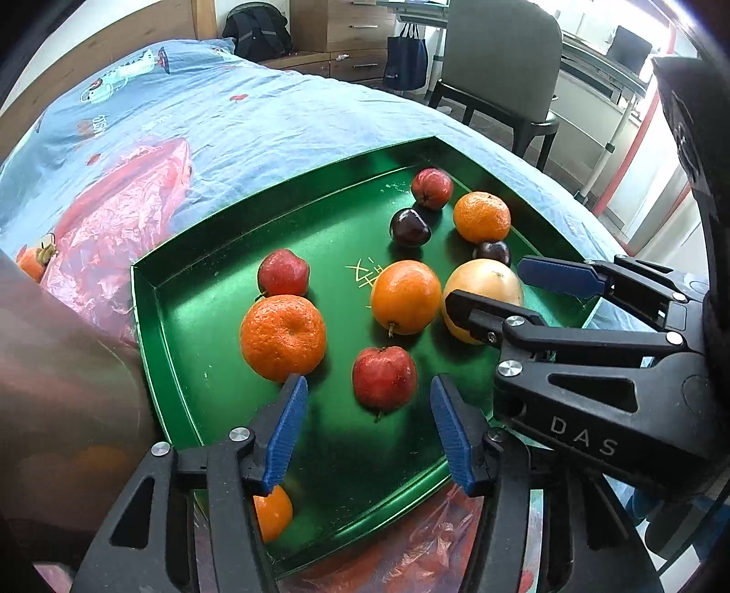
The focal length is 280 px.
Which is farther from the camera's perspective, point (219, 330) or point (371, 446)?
point (219, 330)

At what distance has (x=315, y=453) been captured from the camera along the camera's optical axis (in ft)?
0.435

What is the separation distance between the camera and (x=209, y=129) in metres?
0.308

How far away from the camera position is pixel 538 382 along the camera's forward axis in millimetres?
63

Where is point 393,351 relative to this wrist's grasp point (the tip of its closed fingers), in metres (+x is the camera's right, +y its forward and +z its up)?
(0.013, 0.004, 0.014)

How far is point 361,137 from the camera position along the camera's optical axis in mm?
276

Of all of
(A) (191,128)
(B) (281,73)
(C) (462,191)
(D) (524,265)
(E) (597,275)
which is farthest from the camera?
(B) (281,73)

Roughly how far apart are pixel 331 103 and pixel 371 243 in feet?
0.999

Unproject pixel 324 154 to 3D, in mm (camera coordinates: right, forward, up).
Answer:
(-43, 255, 158)

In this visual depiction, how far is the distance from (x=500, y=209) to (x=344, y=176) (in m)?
0.130

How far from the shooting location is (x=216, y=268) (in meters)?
0.187

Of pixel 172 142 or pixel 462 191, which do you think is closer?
pixel 462 191

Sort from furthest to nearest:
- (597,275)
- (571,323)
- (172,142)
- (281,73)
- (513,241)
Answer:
(281,73) → (172,142) → (513,241) → (571,323) → (597,275)

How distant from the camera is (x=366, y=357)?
135 mm

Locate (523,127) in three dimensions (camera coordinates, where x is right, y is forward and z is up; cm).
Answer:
(50.8, 65.9, 58.3)

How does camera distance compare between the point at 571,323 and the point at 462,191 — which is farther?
the point at 462,191

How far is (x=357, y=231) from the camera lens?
20.7 cm

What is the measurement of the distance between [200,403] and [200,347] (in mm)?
37

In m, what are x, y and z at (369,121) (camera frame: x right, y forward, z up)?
(0.004, 0.303, 0.241)

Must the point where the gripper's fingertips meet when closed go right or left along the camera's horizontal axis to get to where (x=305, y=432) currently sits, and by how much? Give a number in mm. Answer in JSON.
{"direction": "left", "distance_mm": 33}

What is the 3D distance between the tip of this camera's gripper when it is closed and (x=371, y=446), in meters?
0.040

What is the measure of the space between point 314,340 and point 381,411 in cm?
5.3

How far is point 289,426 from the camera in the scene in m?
0.090

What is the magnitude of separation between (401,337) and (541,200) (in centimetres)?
21.1

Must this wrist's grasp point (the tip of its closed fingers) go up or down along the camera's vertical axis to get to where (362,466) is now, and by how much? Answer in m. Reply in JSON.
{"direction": "down", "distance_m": 0.048}

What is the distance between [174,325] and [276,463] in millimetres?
146

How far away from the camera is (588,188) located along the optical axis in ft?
3.063
